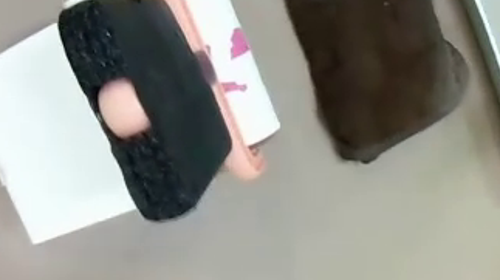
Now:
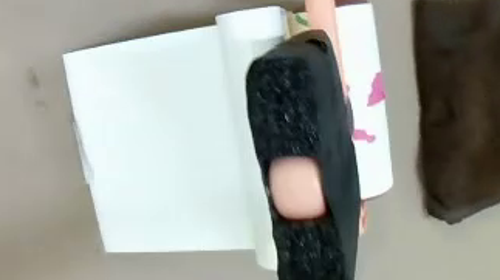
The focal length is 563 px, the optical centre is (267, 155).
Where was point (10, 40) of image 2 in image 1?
out of view
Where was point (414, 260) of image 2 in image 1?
[339, 205]
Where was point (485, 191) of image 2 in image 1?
[393, 125]
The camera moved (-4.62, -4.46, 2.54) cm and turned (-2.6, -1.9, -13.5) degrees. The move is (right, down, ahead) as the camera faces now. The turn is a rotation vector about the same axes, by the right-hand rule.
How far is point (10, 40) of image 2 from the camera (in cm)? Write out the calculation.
Same point in image 1: out of view, so can't triangulate
Depth by eye ≈ 24.6 cm
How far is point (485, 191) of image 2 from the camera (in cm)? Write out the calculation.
Same point in image 1: (393, 125)
Lens distortion: too large to triangulate
Depth by eye ≈ 40.3 cm
